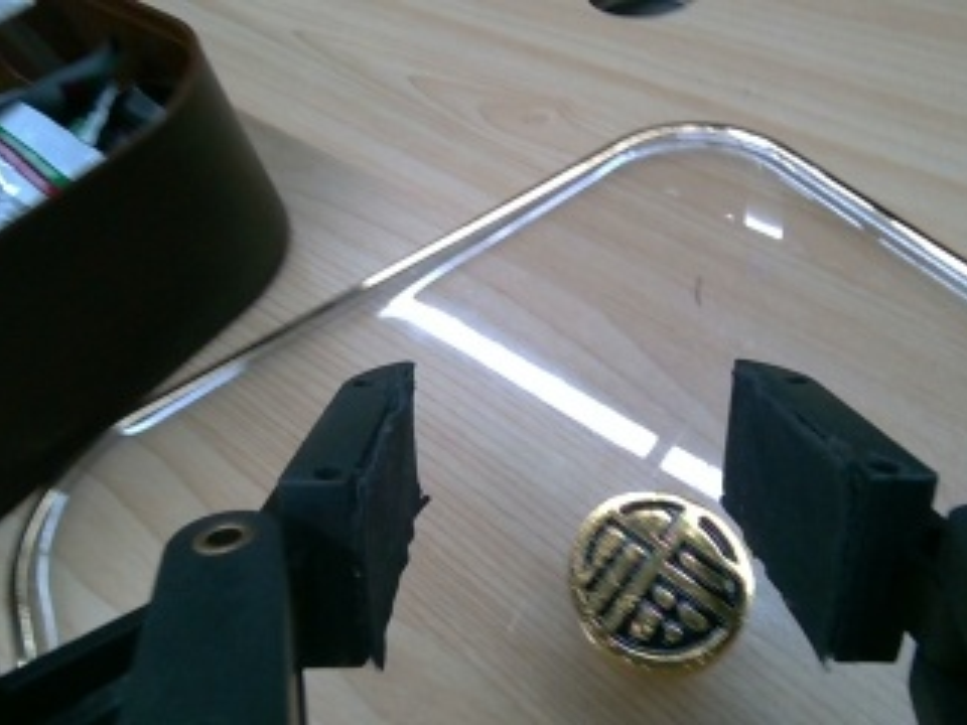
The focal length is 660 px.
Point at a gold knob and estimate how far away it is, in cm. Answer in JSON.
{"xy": [660, 581], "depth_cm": 14.5}
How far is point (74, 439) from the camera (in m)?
0.180
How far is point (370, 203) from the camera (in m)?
0.229
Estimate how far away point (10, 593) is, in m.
0.162
